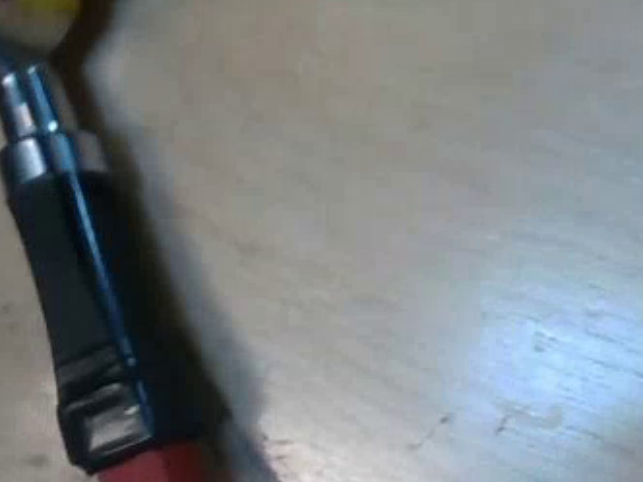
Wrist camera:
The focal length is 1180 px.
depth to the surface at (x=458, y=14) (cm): 28.3
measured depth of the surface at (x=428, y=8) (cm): 28.6
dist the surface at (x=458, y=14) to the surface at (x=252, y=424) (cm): 11.2
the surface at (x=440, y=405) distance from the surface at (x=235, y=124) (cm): 8.7
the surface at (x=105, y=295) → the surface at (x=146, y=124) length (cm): 4.8
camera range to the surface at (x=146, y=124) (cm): 31.2
